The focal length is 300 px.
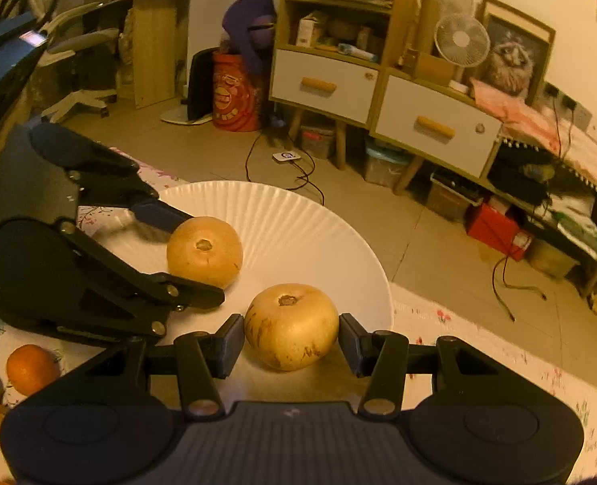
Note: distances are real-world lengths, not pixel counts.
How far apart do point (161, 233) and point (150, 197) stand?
0.049m

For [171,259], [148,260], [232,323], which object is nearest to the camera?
[232,323]

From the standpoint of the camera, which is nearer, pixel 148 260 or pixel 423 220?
pixel 148 260

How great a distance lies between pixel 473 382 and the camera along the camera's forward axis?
0.058 metres

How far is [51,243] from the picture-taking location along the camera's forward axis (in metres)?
0.092

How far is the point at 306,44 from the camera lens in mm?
831

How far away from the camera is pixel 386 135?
2.846 feet

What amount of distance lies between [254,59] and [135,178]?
1.041m

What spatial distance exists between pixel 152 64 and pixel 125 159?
1633 millimetres

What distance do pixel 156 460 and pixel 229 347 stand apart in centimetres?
6.7

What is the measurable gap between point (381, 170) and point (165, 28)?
4.642 feet

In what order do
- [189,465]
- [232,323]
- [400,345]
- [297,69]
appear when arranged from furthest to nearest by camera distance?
[297,69], [232,323], [400,345], [189,465]

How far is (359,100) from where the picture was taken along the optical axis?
2.767ft

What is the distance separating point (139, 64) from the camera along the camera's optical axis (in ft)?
4.053

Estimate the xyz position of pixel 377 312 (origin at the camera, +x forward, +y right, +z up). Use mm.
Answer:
(174, 49, -43)

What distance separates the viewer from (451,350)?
0.078m

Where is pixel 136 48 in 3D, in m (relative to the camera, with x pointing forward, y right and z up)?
(1.155, -0.841, 1.035)

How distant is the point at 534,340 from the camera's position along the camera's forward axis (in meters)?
0.587

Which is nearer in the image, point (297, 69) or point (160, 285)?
point (160, 285)

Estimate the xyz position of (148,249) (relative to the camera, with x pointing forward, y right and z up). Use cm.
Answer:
(20.4, -11.3, -0.5)

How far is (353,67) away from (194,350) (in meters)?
0.924

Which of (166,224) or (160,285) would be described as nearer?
(160,285)

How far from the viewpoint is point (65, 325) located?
0.081 metres
